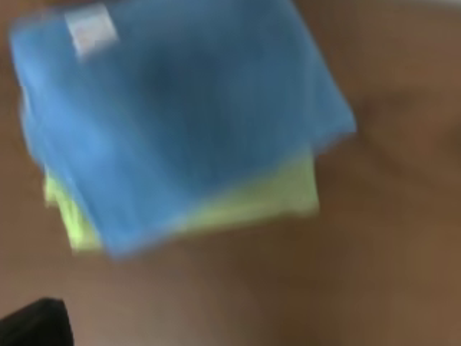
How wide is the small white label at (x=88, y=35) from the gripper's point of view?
2.1 centimeters.
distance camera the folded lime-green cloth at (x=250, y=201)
27.4 centimeters.
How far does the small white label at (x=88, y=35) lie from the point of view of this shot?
22.4 centimeters.
